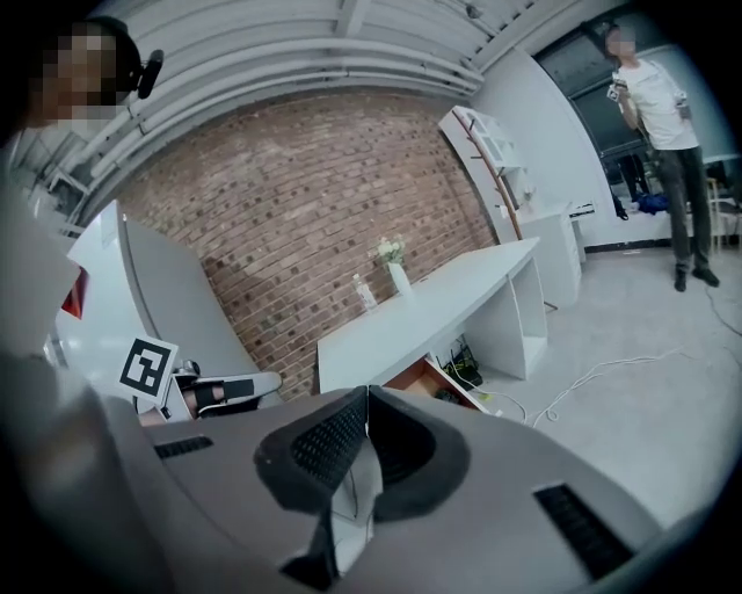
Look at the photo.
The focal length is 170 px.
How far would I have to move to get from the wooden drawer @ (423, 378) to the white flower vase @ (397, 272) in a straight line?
Approx. 53.3 cm.
